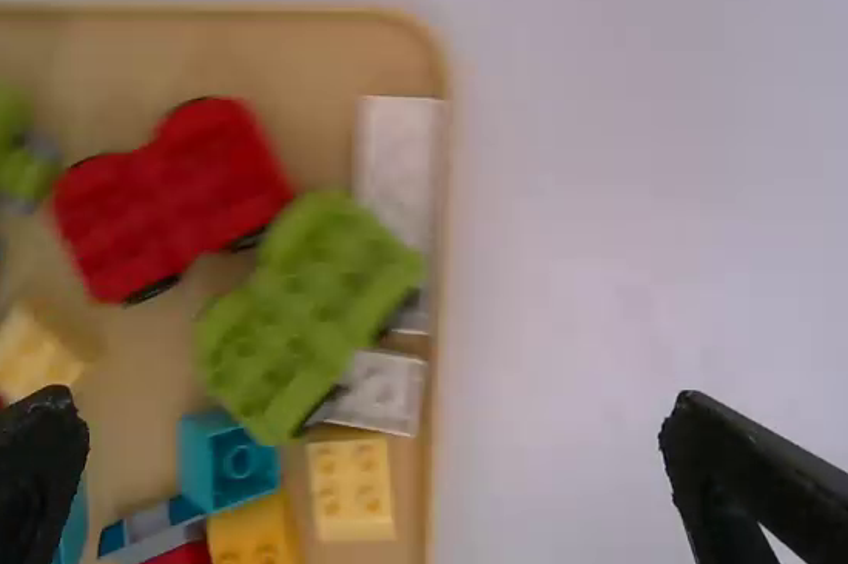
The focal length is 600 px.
- If the hand keeps moving straight where it points, how far until the fingertips are level with the pale yellow block seen at (349, 469)?
- 9.7 centimetres
- Lining up with the pale yellow block seen at (349, 469) — what's the left/right and up/down move for the gripper?
- left 0.8 centimetres, then down 12.6 centimetres
